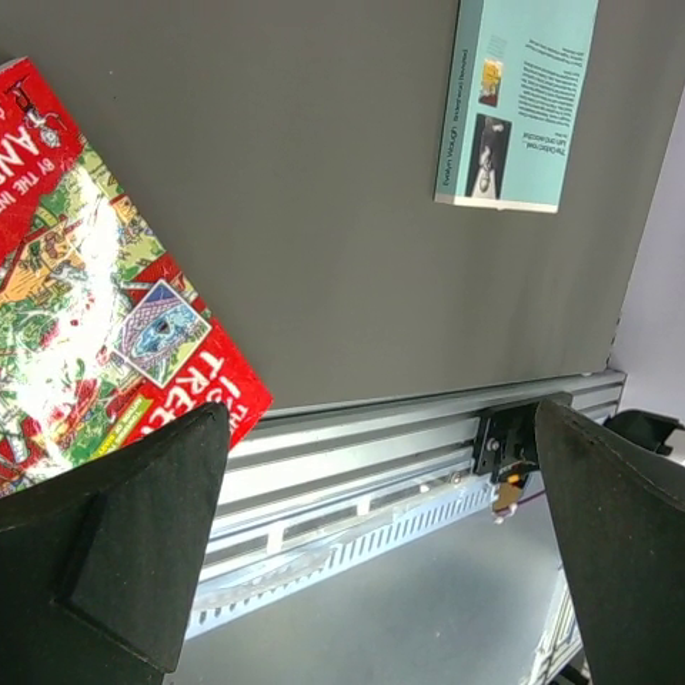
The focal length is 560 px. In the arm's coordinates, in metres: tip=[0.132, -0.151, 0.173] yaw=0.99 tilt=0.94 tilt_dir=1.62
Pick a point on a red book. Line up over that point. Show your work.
Red book: pixel (66, 338)
Spot straight below the gripper: (134, 304)
Gap right in the image ≈ -0.030 m
Gap up in the image ≈ -0.007 m
Image right, in the arm's axes = (cos(yaw), sin(yaw)) = (cos(0.99), sin(0.99)) = (0.549, 0.836)
Image up, in the arm's axes = (-sin(yaw), cos(yaw)) = (-0.836, 0.549)
Move = gap right × image right + gap up × image up = -0.030 × (0.549, 0.836) + (-0.007) × (-0.836, 0.549) = (-0.011, -0.029) m
New position = tip + move = (0.132, -0.151) + (-0.011, -0.029) = (0.121, -0.180) m
Distance to move = √((-0.011)² + (-0.029)²) = 0.031 m
Lined up already (within 0.02 m)? 0.031 ≥ 0.02, so no
